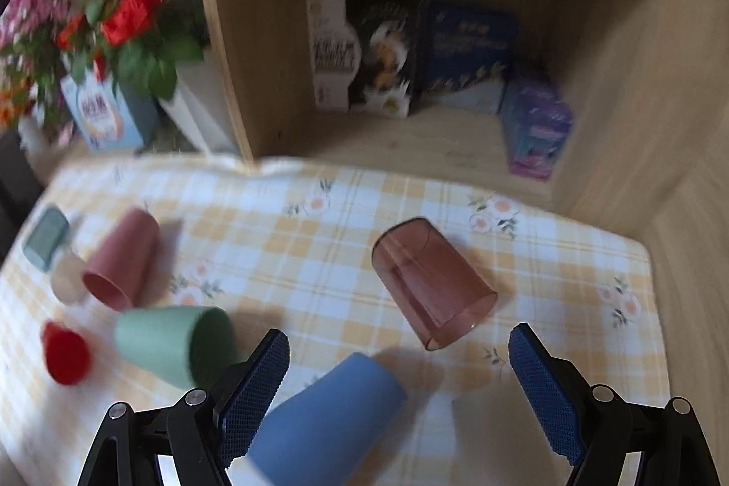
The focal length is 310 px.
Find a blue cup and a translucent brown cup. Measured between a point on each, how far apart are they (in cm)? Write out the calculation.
Blue cup: at (310, 445), depth ≈ 14.4 cm
Translucent brown cup: at (441, 295), depth ≈ 21.9 cm
Offset in the image plane ≈ 11.1 cm
Depth offset = 21.9 - 14.4 = 7.5 cm
Distance = √(offset in the image plane² + depth offset²) = √(11.1² + 7.5²) = 13.4 cm
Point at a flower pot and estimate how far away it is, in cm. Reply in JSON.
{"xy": [199, 112], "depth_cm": 30.5}
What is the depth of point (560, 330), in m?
0.260
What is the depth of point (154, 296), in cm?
25.2
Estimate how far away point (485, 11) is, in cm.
37.6
